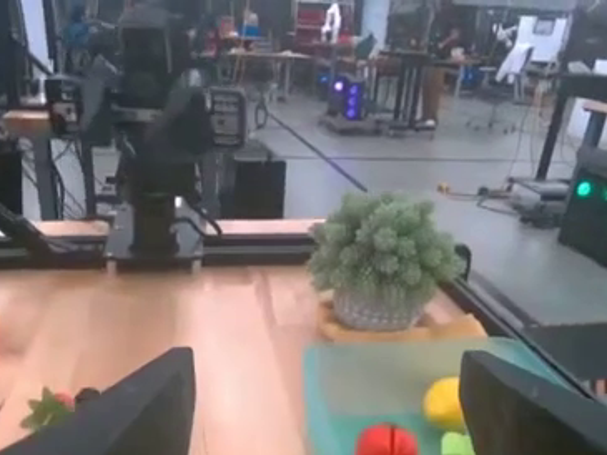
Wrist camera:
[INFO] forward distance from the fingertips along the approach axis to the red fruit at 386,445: 21.0 cm
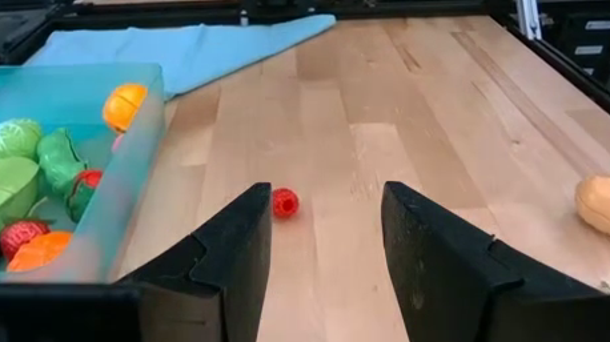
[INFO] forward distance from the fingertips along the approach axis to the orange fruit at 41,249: 12.7 cm
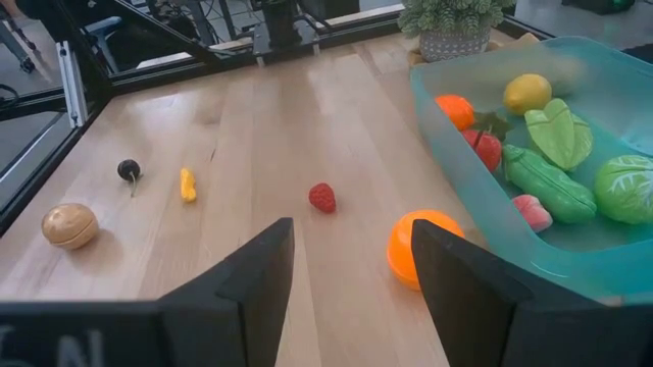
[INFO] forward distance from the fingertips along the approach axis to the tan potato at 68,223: 17.5 cm
